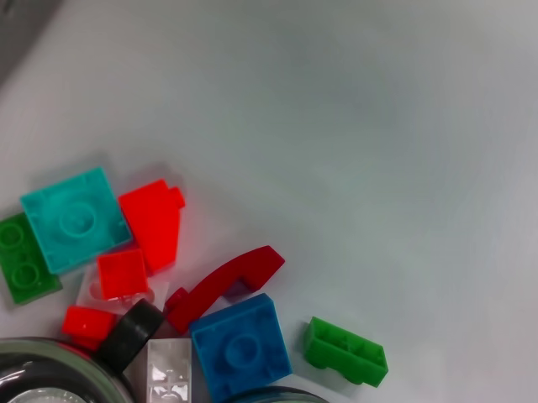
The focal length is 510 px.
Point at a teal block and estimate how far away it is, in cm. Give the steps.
Location: (76, 217)
Endpoints: (61, 182), (92, 257)
Span in the image = √((92 − 61)² + (257 − 182)²) = 81 px
Real span ≈ 3.1 cm
Depth = focal length × real span ÷ span in the image = 510 × 3.1 ÷ 81 = 19.5 cm
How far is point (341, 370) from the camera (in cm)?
19.7
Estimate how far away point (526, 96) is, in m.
0.252
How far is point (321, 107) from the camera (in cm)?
23.1
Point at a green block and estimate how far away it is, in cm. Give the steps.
Location: (333, 348)
Endpoints: (305, 337), (387, 373)
Span in the image = √((387 − 305)² + (373 − 337)²) = 90 px
Real span ≈ 3.3 cm
Depth = focal length × real span ÷ span in the image = 510 × 3.3 ÷ 90 = 18.7 cm
